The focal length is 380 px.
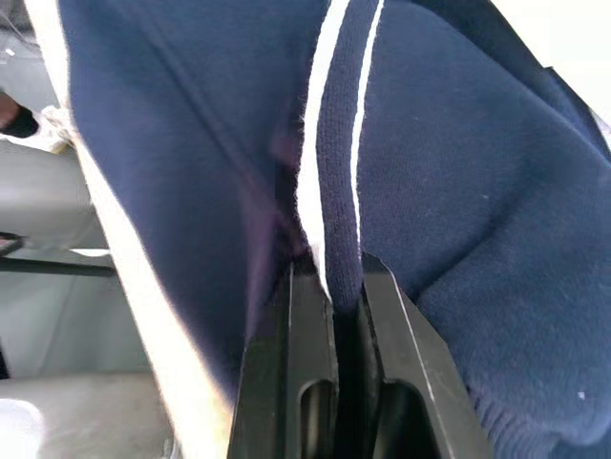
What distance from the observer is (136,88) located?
0.423 feet

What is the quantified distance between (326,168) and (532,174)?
0.07 m

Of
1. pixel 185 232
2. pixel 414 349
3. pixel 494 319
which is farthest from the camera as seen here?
pixel 185 232

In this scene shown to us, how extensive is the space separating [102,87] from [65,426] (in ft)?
0.73

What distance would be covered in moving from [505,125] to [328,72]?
0.215 feet

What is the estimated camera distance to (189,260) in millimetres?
108

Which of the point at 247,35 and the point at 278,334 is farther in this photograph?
the point at 247,35

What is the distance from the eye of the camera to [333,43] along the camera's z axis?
0.268 feet

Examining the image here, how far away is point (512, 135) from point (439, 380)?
0.08 metres

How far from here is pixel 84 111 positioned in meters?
0.13

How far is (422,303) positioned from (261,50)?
95mm

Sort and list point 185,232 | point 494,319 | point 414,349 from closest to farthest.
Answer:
point 414,349, point 494,319, point 185,232

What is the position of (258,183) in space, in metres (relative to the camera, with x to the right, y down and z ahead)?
(-0.012, -0.013, 0.110)

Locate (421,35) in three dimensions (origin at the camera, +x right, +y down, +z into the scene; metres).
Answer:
(0.040, -0.063, 0.123)

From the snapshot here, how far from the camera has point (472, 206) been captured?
104 mm

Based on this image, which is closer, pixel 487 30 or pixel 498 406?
pixel 498 406

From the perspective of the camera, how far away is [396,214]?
0.10 metres

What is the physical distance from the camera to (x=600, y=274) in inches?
3.41

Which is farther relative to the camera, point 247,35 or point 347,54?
point 247,35

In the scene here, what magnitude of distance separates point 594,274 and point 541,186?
27 millimetres

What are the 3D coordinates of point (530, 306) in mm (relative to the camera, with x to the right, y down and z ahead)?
(52, 18, 85)

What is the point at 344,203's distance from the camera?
0.243 ft

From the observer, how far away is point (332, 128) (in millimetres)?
76
